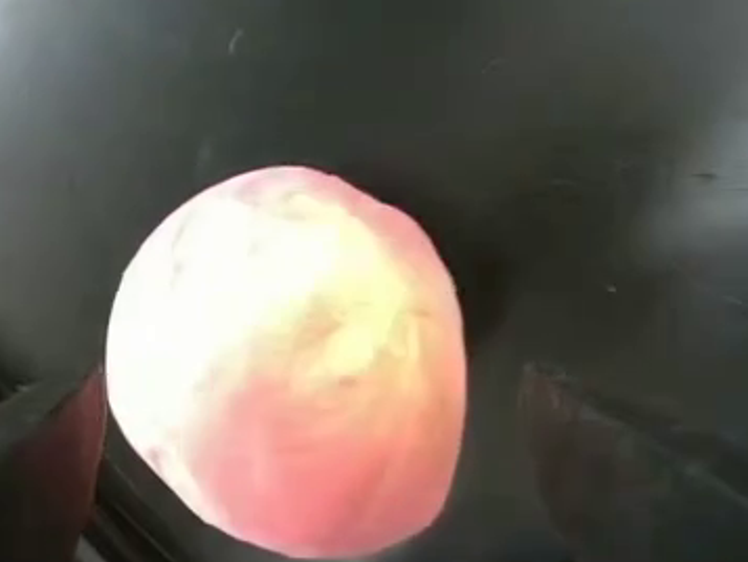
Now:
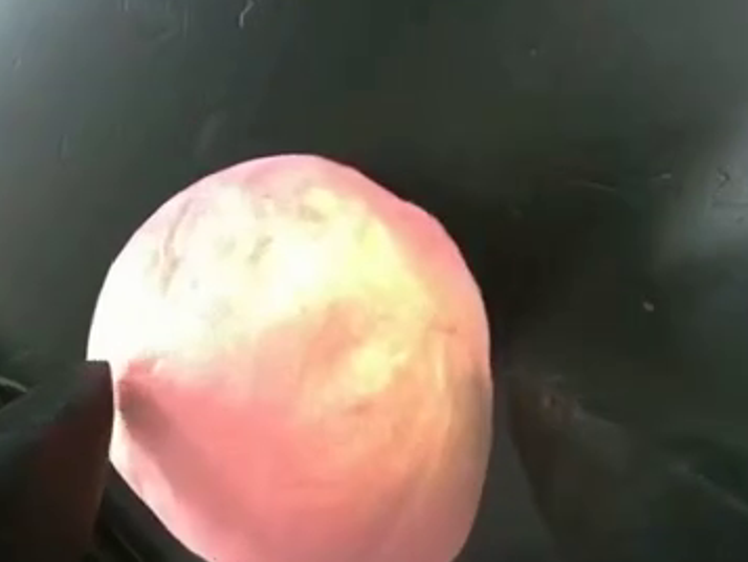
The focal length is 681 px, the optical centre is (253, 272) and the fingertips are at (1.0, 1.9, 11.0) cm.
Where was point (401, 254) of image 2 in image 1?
[378, 249]
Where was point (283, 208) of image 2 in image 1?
[273, 214]
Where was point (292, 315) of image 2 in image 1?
[281, 307]
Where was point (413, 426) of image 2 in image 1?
[393, 397]
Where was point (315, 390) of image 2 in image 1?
[304, 370]
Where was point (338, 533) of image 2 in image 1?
[329, 490]
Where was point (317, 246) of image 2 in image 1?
[302, 246]
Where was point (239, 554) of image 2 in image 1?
[246, 516]
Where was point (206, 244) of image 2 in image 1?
[204, 250]
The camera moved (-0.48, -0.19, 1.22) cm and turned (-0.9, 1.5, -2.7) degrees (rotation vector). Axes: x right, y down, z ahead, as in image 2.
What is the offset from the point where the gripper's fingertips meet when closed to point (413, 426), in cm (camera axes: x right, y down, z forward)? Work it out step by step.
In image 1: (393, 397)
Lens distortion: small
With the camera's turn undone = (393, 397) rotated by (0.9, -1.5, 2.7) degrees = (368, 391)
Shift in x = 368 - 413 = -45 px
Pixels from centre = 368 - 253 = 115 px
Depth = (focal length * move right - pixels from centre * move ahead) / shift = (681 * (-0.48) - 115 * 1.22) / (-45) = (-326.88 - 140.3) / (-45) = -467.18 / (-45) = 10.4 cm
Right of the camera = (x - centre x) * depth / focal length = (413 - 253) * 10.4 / 681 = 2.4 cm
Down from the camera = (y - centre y) * depth / focal length = (426 - 272) * 10.4 / 681 = 2.4 cm
From the fingertips = (right, down, depth) - fingertips = (2.4, 2.4, 10.4) - (1.0, 1.9, 11.0) = (1.4, 0.5, -0.6) cm
Between the fingers? yes
